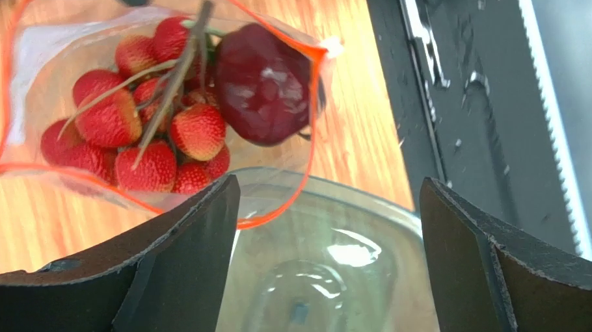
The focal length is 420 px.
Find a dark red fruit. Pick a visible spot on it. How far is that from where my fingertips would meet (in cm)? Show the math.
Where the fingertips would meet: pixel (329, 191), depth ≈ 14.9 cm
Dark red fruit: pixel (263, 84), depth ≈ 27.2 cm
Ahead = object depth − fingertip depth = 27.2 − 14.9 = 12.3 cm
Right of the fingertips ≈ -4.3 cm
Down from the fingertips ≈ -5.3 cm
Straight-line distance = √(ahead² + right² + down²) = √(12.3² + (-4.3)² + (-5.3)²) = 14.1 cm
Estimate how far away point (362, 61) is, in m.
0.445
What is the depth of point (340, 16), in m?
0.447
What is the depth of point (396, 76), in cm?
45.0
